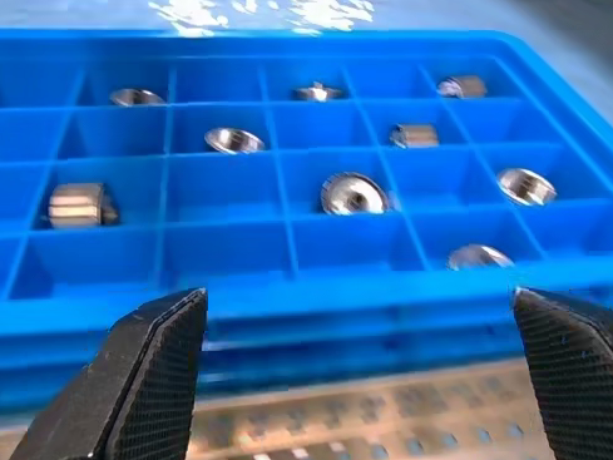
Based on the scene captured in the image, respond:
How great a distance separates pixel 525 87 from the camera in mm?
316

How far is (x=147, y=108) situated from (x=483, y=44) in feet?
0.738

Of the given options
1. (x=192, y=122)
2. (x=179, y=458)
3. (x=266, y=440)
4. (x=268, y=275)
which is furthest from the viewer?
(x=192, y=122)

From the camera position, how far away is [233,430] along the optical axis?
0.566 ft

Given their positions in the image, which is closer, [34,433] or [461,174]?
[34,433]

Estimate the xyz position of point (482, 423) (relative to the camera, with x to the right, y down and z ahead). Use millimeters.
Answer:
(71, 78, 196)

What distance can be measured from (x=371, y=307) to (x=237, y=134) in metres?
0.151

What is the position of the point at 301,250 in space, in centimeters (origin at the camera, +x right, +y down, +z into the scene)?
(-0.2, 1.0, 23.1)

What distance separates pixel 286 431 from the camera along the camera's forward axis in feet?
0.585

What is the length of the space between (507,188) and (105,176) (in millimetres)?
208

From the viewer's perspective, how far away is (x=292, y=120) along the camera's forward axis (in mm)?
297

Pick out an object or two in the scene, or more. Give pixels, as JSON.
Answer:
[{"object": "blue tray", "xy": [282, 265]}]

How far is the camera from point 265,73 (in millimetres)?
326

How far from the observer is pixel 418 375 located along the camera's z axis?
0.179 meters

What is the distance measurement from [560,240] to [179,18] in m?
0.403

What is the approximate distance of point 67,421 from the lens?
0.198 feet

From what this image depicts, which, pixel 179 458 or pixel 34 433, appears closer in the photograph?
pixel 34 433

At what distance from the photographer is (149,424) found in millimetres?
68
